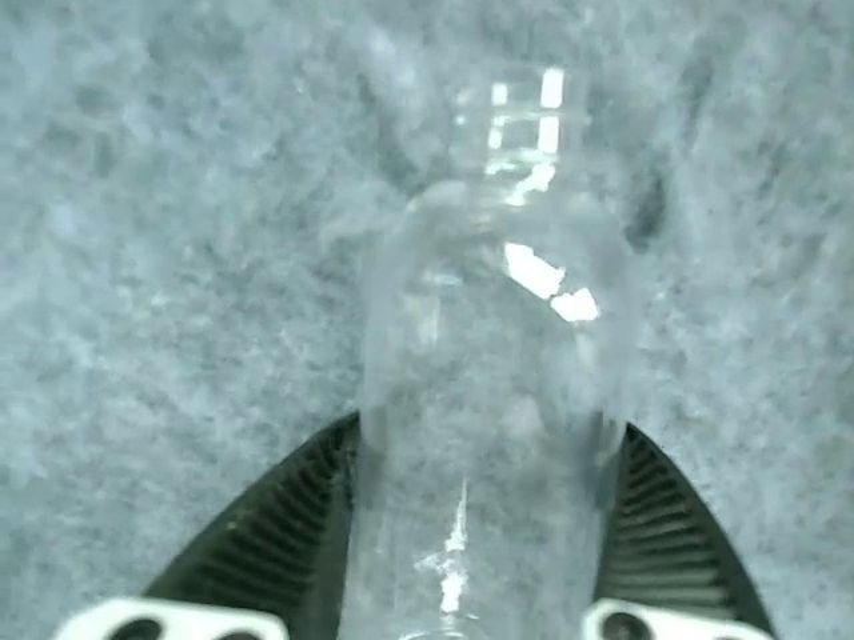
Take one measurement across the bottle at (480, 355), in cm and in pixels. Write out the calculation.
Actual size: about 4.8 cm
Opposite edges: (365, 347), (624, 367)
Size in the image = sqrt((624 - 365)^2 + (367 - 347)^2) = 260 px
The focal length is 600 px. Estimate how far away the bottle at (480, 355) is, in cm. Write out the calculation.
Distance = focal length * actual size / size in the image = 600 * 4.8 / 260 = 11.1 cm
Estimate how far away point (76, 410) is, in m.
0.113
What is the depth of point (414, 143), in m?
0.103
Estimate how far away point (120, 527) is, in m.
0.120
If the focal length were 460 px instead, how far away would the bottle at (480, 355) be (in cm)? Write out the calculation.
Distance = focal length * actual size / size in the image = 460 * 4.8 / 260 = 8.5 cm
